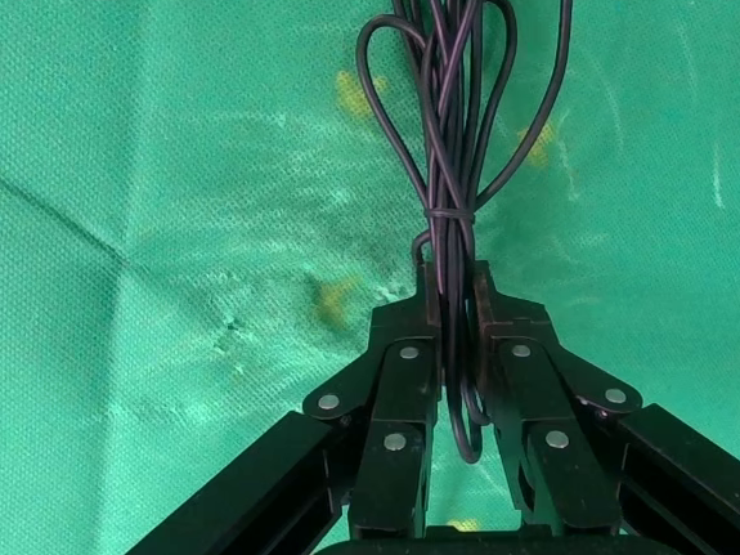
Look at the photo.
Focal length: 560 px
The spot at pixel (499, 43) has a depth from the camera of one hundred fifty-four millimetres.
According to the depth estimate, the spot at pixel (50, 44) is one hundred forty-one millimetres from the camera.
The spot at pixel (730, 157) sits one hundred seventy-one millimetres from the camera.
